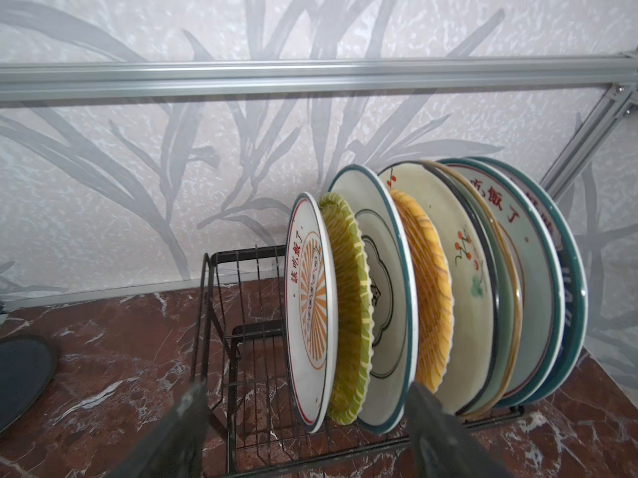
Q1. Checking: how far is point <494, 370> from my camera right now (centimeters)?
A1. I'd say 17 cm.

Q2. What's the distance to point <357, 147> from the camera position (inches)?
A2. It's about 19 in away.

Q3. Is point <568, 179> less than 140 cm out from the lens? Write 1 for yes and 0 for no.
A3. 1

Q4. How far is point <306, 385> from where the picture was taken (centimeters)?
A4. Its depth is about 23 cm.

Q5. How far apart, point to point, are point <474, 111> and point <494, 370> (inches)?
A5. Roughly 18 in in a straight line.

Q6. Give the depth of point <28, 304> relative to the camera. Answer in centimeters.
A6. About 53 cm from the camera.

